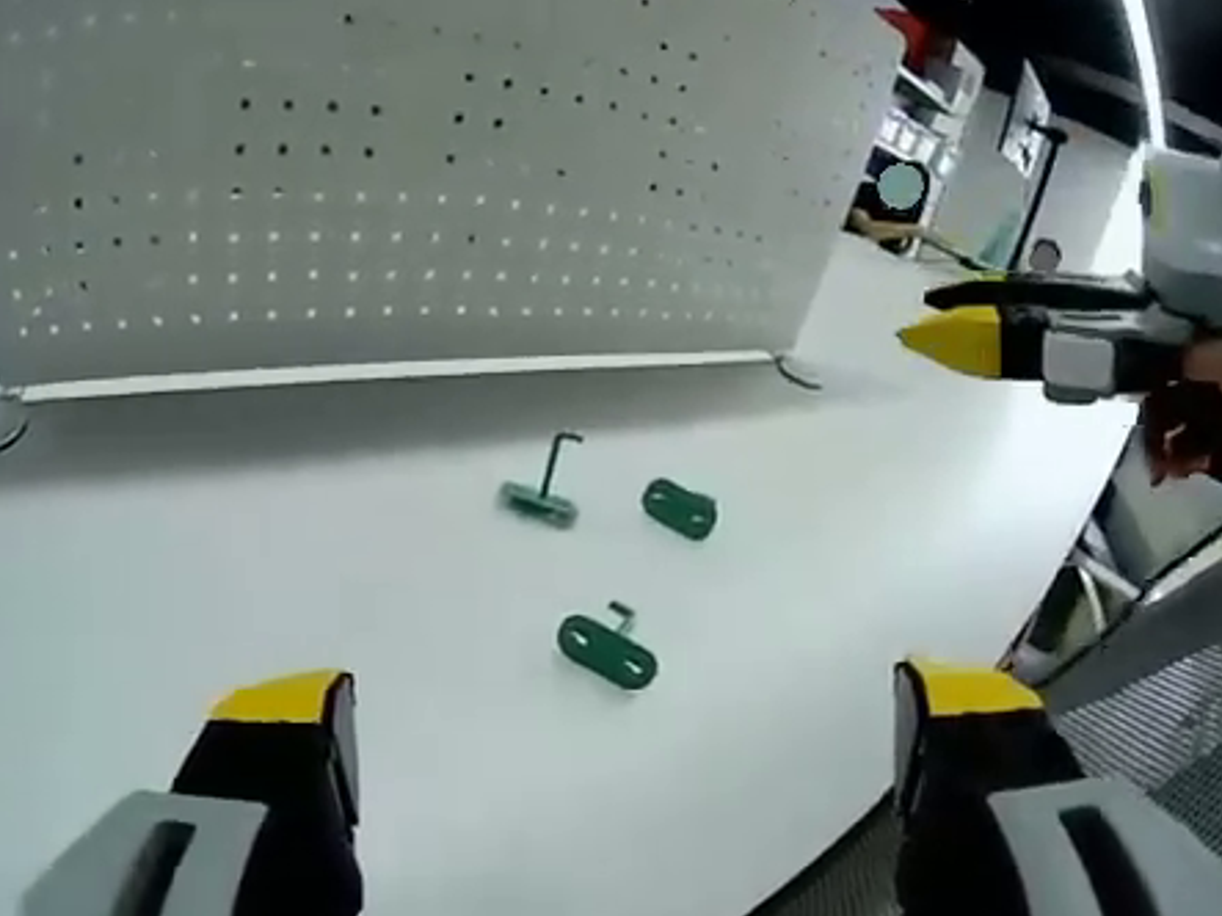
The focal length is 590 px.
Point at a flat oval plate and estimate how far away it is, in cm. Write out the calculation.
Position in the image: (679, 511)
Edges: (643, 490), (712, 524)
Span in the image = √((712 − 643)² + (524 − 490)²) = 77 px
Real span ≈ 4.4 cm
Depth = focal length × real span / span in the image = 590 × 4.4 / 77 = 33.7 cm
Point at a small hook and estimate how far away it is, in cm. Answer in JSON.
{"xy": [608, 649], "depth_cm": 22.8}
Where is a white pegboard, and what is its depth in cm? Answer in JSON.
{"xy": [423, 106], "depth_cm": 29.6}
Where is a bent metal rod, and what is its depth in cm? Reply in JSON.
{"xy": [544, 492], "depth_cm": 31.4}
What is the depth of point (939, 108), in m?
3.620
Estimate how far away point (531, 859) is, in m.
0.153
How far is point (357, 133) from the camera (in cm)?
28.5
